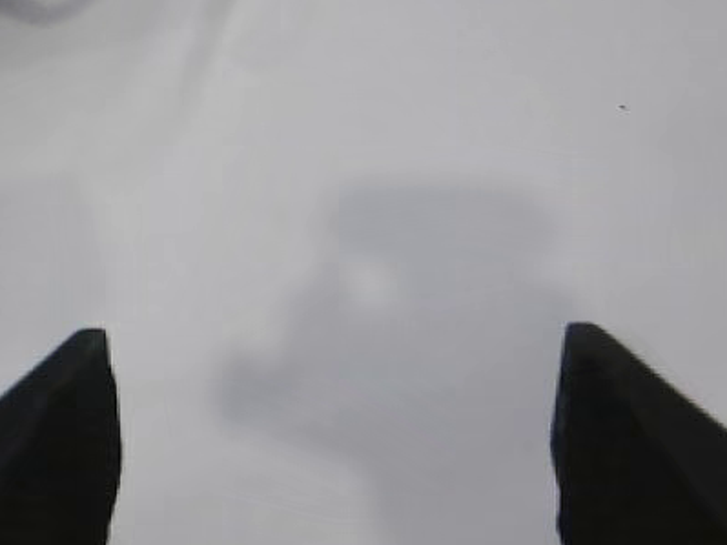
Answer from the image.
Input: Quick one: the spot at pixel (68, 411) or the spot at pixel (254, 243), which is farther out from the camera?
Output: spot at pixel (254, 243)
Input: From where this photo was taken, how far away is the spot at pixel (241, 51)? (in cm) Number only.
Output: 45
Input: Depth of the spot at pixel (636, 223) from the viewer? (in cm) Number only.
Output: 43
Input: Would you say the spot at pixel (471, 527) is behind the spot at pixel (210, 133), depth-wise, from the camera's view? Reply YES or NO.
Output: NO
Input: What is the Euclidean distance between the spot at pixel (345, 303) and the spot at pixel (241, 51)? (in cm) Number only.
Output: 15
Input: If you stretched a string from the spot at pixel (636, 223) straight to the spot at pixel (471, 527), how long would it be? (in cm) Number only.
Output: 17
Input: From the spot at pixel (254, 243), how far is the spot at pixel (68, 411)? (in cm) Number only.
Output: 30
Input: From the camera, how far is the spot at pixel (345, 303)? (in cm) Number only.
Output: 39
